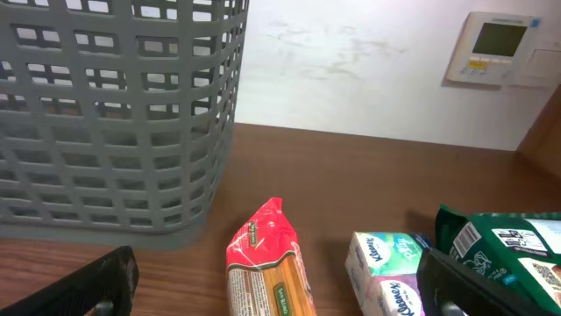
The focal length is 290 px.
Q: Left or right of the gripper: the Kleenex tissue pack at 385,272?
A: Right
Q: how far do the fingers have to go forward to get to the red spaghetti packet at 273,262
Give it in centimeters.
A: Roughly 11.6 cm
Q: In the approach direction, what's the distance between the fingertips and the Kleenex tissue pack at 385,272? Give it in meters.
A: Roughly 0.101 m
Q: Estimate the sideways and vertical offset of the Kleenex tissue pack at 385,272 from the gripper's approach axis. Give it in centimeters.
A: Right by 8.8 cm and down by 11.2 cm
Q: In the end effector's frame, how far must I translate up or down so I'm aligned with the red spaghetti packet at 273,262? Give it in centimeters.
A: Down by 11.7 cm
